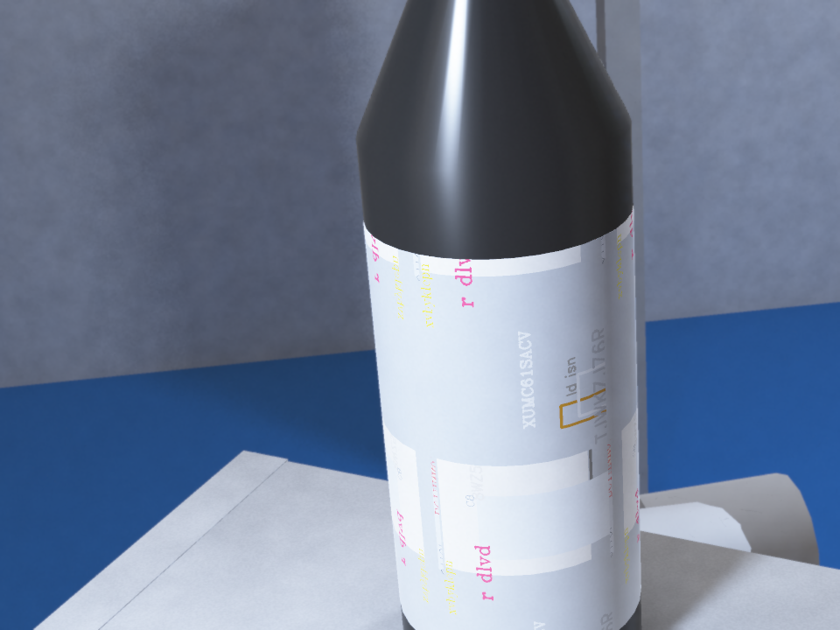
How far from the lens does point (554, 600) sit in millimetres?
380

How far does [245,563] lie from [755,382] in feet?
10.682

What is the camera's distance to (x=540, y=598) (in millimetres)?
379

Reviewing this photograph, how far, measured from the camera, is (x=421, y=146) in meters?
0.339

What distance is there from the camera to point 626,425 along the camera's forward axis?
0.378 m

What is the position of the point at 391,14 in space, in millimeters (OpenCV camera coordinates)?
(-67, -704, 3591)

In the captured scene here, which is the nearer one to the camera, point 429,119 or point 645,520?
point 429,119

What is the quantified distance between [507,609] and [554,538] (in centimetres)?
2.3

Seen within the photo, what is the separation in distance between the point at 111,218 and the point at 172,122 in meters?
0.288

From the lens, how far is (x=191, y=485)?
3369 mm

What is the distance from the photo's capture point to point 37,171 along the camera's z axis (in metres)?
3.676

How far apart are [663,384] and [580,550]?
3.305m

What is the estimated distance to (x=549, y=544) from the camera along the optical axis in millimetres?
373

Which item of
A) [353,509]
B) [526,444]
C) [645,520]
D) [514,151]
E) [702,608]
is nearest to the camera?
[514,151]

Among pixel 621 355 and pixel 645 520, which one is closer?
pixel 621 355

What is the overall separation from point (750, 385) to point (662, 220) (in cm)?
50.5

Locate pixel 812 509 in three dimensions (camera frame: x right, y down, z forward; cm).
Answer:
(79.1, 39.2, 308.9)

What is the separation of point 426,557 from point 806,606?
0.114 m

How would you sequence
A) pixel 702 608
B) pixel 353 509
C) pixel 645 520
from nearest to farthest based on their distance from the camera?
pixel 702 608 → pixel 353 509 → pixel 645 520

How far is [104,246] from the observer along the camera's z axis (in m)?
3.765

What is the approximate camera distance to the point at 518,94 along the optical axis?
0.334 m

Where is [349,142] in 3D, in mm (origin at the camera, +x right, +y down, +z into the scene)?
(-170, -418, 3708)

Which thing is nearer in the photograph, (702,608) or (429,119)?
(429,119)
